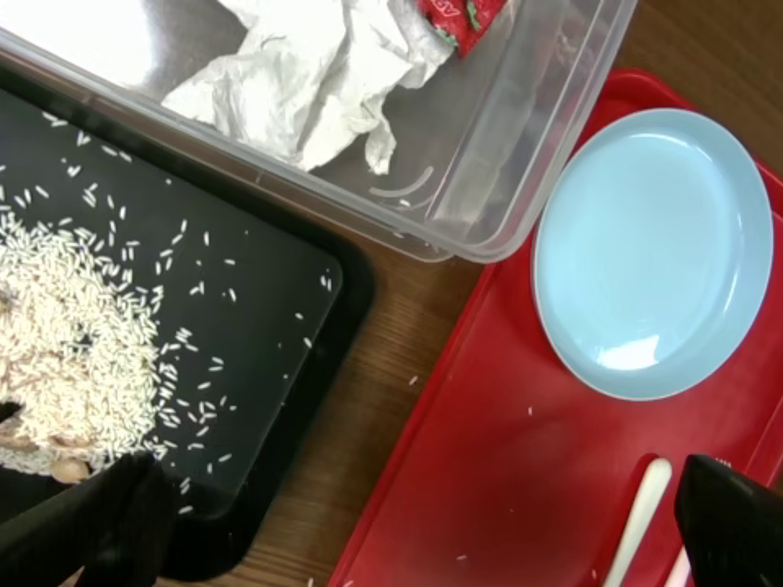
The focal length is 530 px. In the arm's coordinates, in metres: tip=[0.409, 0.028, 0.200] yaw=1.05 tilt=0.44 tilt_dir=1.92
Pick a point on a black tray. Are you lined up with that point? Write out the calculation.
Black tray: pixel (302, 276)
Going straight down, the gripper lands at: (313, 310)
Error right in the picture ≈ -0.005 m
Error up in the picture ≈ 0.019 m
Picture right, in the arm's axes = (cos(yaw), sin(yaw)) = (cos(1.05), sin(1.05)) = (0.498, 0.867)
Picture up, in the arm's axes = (-sin(yaw), cos(yaw)) = (-0.867, 0.498)
Move = error right × picture right + error up × picture up = -0.005 × (0.498, 0.867) + 0.019 × (-0.867, 0.498) = (-0.019, 0.005) m
Target = tip + move = (0.409, 0.028) + (-0.019, 0.005) = (0.390, 0.033) m
Length of the move = √((-0.019)² + 0.005²) = 0.01965 m
Lined up (within 0.02 m)? 0.01965 < 0.02, so yes
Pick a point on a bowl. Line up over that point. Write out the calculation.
Bowl: pixel (654, 238)
Going straight down, the gripper lands at: (313, 310)
Error right in the picture ≈ 0.226 m
Error up in the picture ≈ 0.041 m
Picture right, in the arm's axes = (cos(yaw), sin(yaw)) = (cos(1.05), sin(1.05)) = (0.498, 0.867)
Picture up, in the arm's axes = (-sin(yaw), cos(yaw)) = (-0.867, 0.498)
Move = error right × picture right + error up × picture up = 0.226 × (0.498, 0.867) + 0.041 × (-0.867, 0.498) = (0.077, 0.216) m
Target = tip + move = (0.409, 0.028) + (0.077, 0.216) = (0.486, 0.244) m
Length of the move = √(0.077² + 0.216²) = 0.229 m
Already lined up (within 0.02 m)? 0.229 ≥ 0.02, so no
